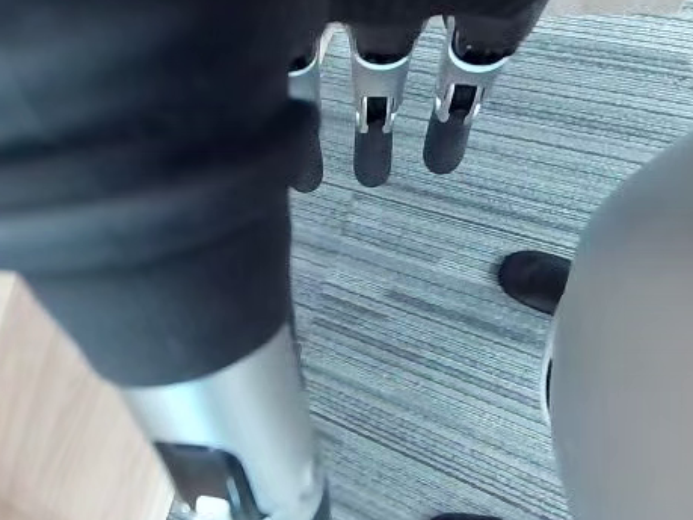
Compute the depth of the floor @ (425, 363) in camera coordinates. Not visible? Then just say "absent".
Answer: The camera sees the floor @ (425, 363) at a depth of 594 millimeters.
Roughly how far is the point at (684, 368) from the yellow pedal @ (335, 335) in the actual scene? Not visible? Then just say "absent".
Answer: absent
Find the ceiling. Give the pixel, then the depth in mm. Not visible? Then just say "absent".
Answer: absent
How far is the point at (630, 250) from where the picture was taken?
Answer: The z-distance from the camera to the point at (630, 250) is 154 millimeters.
